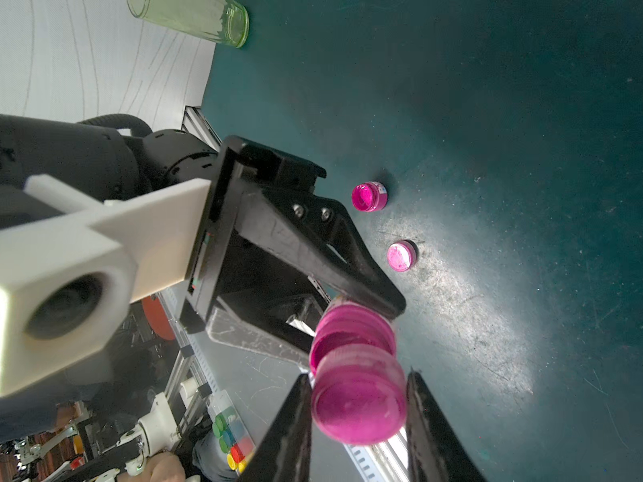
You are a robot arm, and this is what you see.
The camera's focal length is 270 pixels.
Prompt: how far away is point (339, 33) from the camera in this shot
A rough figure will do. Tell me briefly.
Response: Point (339, 33) sits about 34 cm away.

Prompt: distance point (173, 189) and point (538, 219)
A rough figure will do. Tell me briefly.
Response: That's roughly 27 cm.

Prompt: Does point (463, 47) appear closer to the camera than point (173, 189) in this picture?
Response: nope

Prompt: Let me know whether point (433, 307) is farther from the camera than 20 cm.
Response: yep

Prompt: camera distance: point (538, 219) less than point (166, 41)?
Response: yep

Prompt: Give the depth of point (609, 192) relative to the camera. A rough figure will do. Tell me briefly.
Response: I'd say 19 cm.

